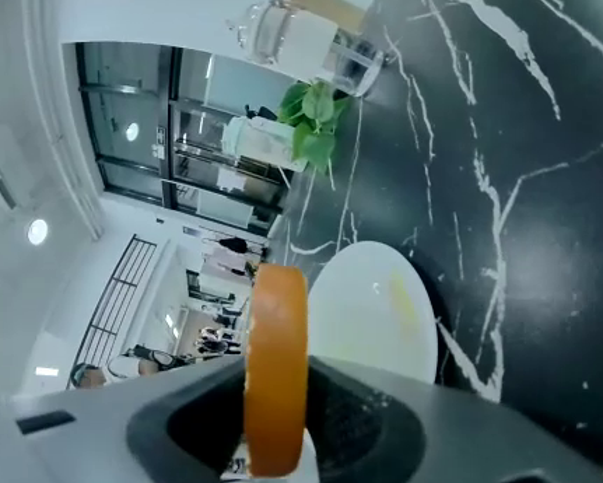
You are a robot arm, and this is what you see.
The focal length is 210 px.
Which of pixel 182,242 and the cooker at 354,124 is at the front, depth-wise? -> I can't spot any cooker.
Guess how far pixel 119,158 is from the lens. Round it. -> Roughly 3.4 metres
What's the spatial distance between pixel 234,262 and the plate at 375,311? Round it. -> Roughly 4.7 metres
